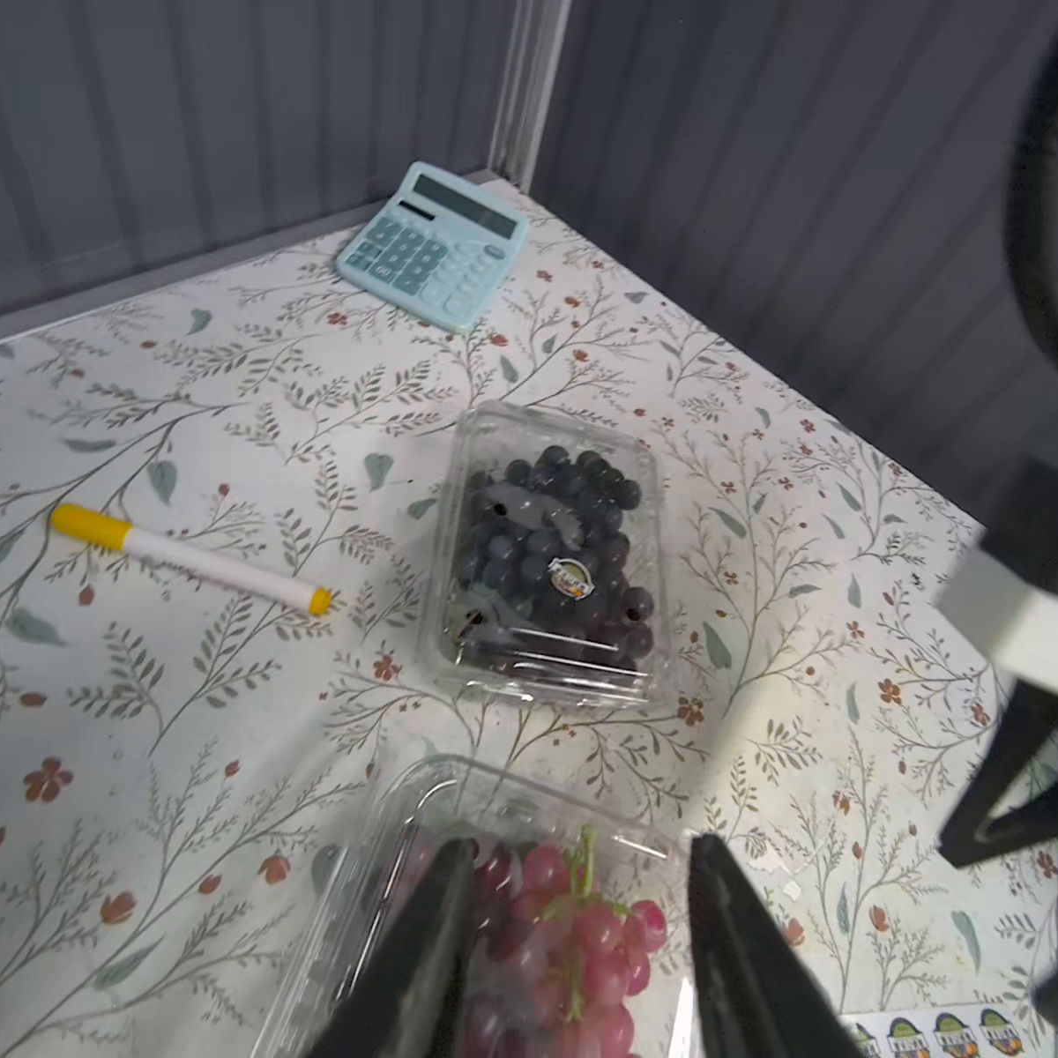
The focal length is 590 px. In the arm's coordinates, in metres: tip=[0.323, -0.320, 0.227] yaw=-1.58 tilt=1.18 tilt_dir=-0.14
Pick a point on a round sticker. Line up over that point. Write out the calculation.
Round sticker: pixel (572, 579)
Where the gripper would land: (428, 978)
Gap right in the image ≈ 0.042 m
Gap up in the image ≈ 0.152 m
Image right, in the arm's axes = (cos(yaw), sin(yaw)) = (cos(-1.58), sin(-1.58)) = (-0.009, -1.000)
Image up, in the arm's axes = (-sin(yaw), cos(yaw)) = (1.000, -0.009)
Move = gap right × image right + gap up × image up = 0.042 × (-0.009, -1.000) + 0.152 × (1.000, -0.009) = (0.152, -0.043) m
Goal = tip + move = (0.323, -0.320) + (0.152, -0.043) = (0.475, -0.363) m
Length of the move = √(0.152² + (-0.043)²) = 0.158 m
Lined up already (within 0.02 m)? 0.158 ≥ 0.02, so no
